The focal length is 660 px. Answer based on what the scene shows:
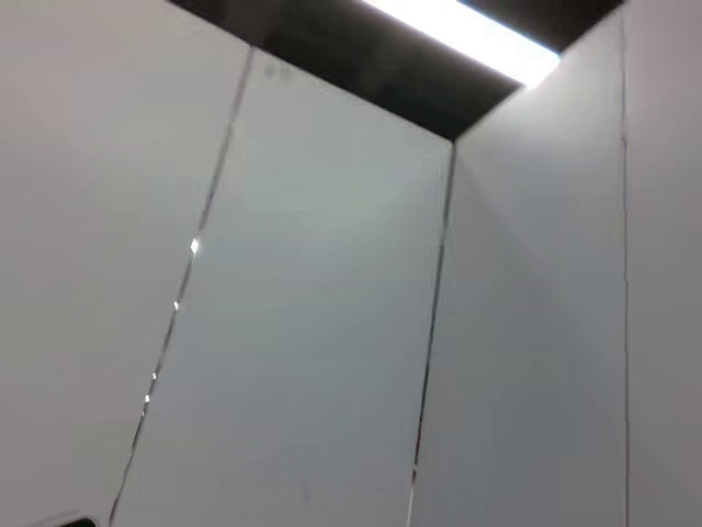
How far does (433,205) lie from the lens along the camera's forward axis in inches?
45.13

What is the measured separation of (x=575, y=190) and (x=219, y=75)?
562 millimetres

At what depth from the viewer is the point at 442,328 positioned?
105.4 cm

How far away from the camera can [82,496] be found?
0.786m

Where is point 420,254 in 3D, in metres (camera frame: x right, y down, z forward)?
(0.103, -0.018, 1.103)

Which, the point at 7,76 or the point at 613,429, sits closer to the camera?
the point at 613,429

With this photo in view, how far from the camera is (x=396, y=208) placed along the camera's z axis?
111.1 cm

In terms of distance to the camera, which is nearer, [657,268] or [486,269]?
[657,268]

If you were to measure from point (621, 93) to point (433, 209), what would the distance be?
37.8 cm

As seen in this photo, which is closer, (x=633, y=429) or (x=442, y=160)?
(x=633, y=429)

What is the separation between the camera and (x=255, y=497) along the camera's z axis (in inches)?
34.18

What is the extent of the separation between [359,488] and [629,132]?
586mm

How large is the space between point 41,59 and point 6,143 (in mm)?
136

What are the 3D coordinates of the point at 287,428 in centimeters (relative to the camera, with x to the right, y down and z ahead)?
(-9.7, 22.5, 91.3)

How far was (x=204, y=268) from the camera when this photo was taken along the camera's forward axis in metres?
0.934

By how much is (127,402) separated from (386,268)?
0.437 meters

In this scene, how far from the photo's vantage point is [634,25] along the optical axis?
87.0 centimetres

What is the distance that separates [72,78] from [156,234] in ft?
0.815

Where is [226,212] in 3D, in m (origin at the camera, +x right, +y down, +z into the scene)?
(-0.193, -0.077, 0.974)

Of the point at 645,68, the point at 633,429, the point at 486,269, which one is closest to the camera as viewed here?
the point at 633,429

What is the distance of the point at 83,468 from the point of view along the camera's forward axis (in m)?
0.796

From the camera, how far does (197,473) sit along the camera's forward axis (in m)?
0.848

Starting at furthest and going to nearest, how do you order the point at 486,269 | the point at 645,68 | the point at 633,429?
the point at 486,269, the point at 645,68, the point at 633,429
